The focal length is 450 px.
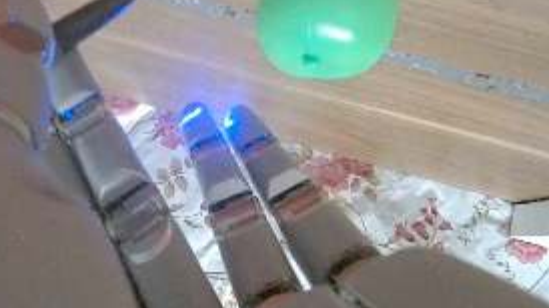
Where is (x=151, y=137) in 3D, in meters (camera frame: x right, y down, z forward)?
(-0.165, -0.020, 0.583)

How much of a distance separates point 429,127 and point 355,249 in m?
0.392

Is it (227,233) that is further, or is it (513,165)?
(513,165)

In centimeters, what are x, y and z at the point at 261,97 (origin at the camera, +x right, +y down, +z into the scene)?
(-1.7, -5.4, 49.4)

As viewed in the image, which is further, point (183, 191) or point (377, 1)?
point (183, 191)

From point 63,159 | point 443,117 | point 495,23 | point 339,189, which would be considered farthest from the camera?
point 339,189

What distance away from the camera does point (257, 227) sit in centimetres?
12.9

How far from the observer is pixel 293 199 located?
137 mm

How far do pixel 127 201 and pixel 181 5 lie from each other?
0.261 m

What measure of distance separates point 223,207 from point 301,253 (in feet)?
0.097

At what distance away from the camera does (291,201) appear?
0.449 feet

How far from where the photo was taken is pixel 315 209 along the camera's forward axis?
131 millimetres

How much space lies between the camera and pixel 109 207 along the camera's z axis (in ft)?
0.406

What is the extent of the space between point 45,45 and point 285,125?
0.457 metres

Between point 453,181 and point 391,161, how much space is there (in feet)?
0.286

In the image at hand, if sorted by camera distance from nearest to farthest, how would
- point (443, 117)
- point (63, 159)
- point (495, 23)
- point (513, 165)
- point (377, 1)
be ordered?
1. point (63, 159)
2. point (377, 1)
3. point (495, 23)
4. point (443, 117)
5. point (513, 165)

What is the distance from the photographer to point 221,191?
0.468ft

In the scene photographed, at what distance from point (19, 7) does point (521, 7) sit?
0.282 meters

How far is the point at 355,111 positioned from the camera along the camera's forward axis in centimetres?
48.6

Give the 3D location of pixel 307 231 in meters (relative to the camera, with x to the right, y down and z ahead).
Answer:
(0.008, 0.020, 0.125)

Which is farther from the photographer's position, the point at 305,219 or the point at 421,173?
the point at 421,173

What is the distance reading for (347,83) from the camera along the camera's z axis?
1.406 feet

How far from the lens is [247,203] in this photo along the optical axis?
0.136 metres
